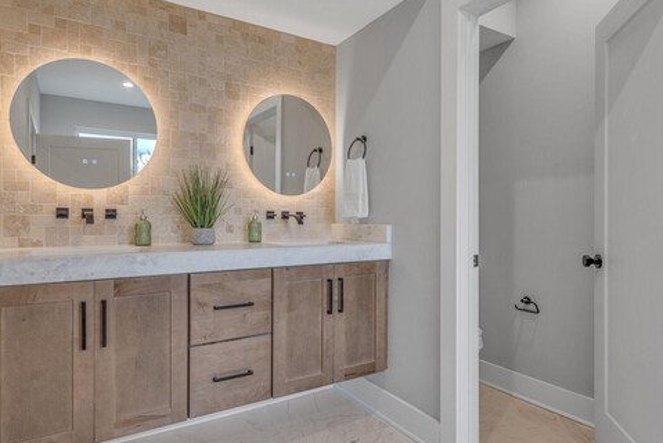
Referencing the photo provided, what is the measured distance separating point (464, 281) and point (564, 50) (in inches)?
61.0

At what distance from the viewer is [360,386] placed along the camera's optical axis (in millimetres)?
2536

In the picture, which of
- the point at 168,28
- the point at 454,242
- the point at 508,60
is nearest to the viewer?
the point at 454,242

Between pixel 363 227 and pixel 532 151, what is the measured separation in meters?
1.13

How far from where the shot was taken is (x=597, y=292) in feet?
6.52

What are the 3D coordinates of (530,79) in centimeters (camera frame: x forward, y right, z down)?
(262, 122, -88)

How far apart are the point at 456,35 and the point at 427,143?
1.63 ft

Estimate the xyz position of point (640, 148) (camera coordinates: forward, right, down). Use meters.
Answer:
(1.67, 1.19, -0.28)

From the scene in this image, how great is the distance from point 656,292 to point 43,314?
7.21ft

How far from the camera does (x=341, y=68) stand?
2.82 m

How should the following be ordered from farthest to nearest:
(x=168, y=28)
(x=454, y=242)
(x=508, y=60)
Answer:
(x=508, y=60) > (x=168, y=28) > (x=454, y=242)

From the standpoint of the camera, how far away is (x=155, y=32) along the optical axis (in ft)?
7.29

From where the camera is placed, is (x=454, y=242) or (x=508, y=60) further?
(x=508, y=60)

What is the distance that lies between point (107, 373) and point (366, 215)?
155 centimetres

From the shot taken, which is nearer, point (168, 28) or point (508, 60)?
point (168, 28)

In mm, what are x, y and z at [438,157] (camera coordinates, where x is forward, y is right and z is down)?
(2023, 509, -310)

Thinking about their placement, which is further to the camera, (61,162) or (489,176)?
(489,176)

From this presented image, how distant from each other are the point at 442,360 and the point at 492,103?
5.86ft

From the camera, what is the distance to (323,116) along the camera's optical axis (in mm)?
2820

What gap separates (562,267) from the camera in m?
2.44

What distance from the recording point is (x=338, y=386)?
107 inches

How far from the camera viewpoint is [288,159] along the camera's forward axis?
269 centimetres

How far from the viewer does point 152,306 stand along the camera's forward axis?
5.42ft
